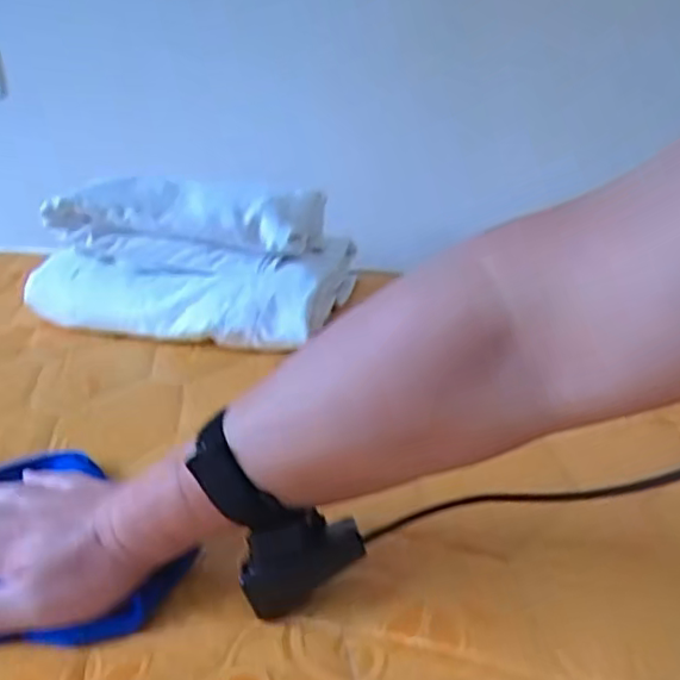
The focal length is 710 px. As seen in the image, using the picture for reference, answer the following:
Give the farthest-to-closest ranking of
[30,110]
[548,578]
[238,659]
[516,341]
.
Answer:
[30,110]
[548,578]
[238,659]
[516,341]

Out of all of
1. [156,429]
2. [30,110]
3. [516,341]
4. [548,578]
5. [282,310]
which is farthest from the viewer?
[30,110]

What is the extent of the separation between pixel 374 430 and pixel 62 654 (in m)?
0.213

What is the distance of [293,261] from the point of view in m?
0.742

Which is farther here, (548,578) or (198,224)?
(198,224)

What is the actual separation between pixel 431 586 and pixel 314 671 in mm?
83

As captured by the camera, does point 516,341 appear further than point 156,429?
No

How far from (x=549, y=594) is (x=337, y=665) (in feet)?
0.405

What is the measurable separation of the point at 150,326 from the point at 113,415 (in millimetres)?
149

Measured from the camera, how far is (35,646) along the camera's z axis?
0.390 meters

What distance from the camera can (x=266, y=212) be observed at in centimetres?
78.2

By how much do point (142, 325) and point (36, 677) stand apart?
0.395 metres

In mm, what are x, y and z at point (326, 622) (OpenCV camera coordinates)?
(-7, 152, 386)

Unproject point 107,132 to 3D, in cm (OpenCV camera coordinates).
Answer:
(-42.6, -38.0, 129.1)

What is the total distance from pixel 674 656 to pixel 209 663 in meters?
0.233

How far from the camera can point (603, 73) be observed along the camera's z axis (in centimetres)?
88.1

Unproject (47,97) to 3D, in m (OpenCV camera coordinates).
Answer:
(-0.497, -0.412, 1.191)

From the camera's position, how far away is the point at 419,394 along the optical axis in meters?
0.320

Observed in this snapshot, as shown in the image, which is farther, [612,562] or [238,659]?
[612,562]

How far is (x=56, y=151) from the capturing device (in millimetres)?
1337

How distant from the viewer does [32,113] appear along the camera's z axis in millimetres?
1240

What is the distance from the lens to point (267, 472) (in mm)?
358

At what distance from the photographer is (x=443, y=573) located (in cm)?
41.0
